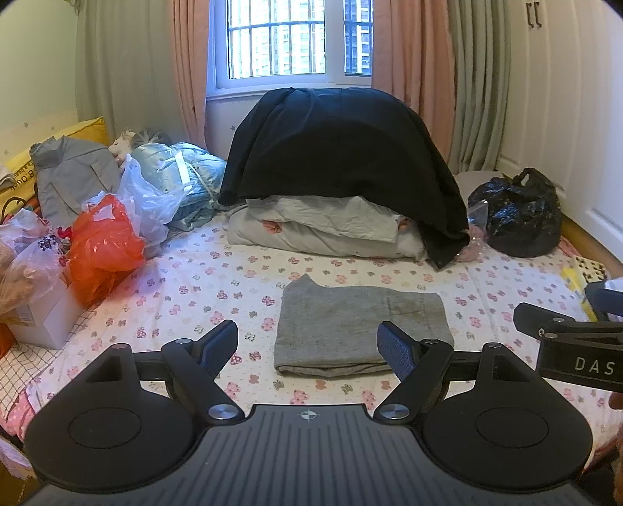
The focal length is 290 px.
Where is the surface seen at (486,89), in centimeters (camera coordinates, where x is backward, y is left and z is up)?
(-98.8, -84.2, 81.1)

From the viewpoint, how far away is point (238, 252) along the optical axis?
77.8 centimetres

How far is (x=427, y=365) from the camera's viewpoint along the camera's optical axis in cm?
8.2

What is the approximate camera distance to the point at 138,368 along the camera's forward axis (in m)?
0.08

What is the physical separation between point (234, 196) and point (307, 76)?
0.90m

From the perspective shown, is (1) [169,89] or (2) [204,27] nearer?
(2) [204,27]

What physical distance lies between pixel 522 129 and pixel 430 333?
3.853 ft

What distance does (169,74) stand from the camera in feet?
3.44

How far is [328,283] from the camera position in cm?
66.1

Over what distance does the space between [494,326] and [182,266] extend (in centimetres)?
77.0

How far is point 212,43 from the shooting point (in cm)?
107.0

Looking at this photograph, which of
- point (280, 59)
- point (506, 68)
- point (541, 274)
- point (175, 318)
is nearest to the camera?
point (175, 318)

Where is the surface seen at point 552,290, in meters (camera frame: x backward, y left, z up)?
(-0.583, -0.680, -0.080)

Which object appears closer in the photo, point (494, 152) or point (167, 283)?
point (167, 283)

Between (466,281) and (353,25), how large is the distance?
129.7 centimetres

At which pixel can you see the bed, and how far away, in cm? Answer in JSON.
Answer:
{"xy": [203, 280], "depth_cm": 67.0}

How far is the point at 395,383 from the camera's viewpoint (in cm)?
42.5

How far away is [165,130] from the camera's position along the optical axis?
122.7 cm
